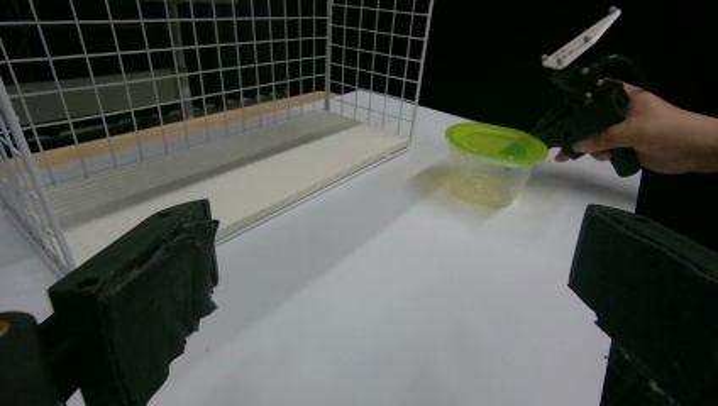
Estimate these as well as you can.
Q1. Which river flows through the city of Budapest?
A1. The Danube

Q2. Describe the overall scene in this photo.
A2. A clear container with a green lid sits on a white table, next to a hand holding a black gripper-like device. A white wire grid rack with a flat base stands on the left. Two dark gripper jaws frame the view from the bottom corners.

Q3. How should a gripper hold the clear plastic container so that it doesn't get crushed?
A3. Gently, by its sides

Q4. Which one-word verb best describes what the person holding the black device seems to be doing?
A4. Grasping

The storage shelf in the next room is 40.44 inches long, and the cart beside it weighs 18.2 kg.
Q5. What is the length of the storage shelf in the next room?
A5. The storage shelf is 40.44 inches long.

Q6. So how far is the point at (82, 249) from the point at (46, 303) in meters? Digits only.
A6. 0.040

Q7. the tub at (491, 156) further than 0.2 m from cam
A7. yes

